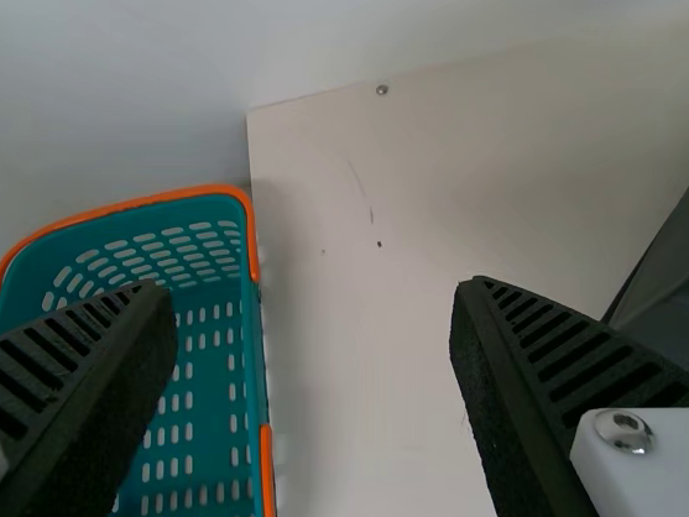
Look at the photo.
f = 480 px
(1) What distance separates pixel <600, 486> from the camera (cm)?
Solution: 6.2 cm.
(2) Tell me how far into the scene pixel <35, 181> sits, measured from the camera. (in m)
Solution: 0.619 m.
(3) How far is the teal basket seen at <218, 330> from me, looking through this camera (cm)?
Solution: 58.5 cm.
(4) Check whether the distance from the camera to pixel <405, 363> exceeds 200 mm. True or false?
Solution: True.
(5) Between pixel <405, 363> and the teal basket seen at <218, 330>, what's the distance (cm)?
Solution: 25.8 cm.
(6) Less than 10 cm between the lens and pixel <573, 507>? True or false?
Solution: True.
